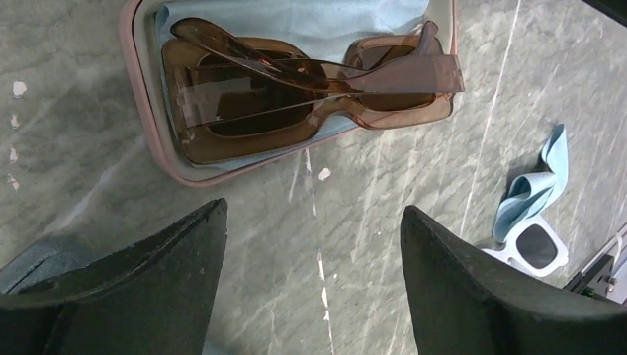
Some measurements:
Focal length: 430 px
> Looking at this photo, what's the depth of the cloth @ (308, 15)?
approximately 0.171 m
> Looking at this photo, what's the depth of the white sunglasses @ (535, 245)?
approximately 0.346 m
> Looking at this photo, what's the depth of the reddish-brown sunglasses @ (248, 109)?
approximately 0.148 m
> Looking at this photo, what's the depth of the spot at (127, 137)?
approximately 0.152 m
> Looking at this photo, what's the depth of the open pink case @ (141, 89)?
approximately 0.144 m
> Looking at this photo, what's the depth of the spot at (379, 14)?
approximately 0.193 m
